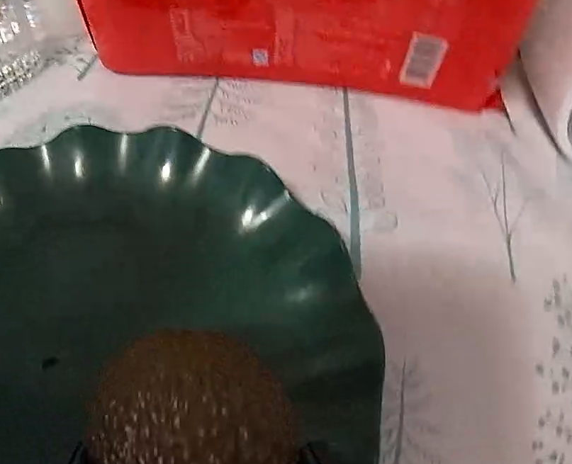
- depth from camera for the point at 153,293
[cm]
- 16.7 centimeters.
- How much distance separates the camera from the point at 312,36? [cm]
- About 24.4 centimeters from the camera.
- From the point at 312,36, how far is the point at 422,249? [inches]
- Straight line: 5.5 inches.
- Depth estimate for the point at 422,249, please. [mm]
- Somewhere near 208 millimeters.
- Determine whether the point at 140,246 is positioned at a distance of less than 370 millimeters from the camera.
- yes
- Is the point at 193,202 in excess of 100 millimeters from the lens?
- yes
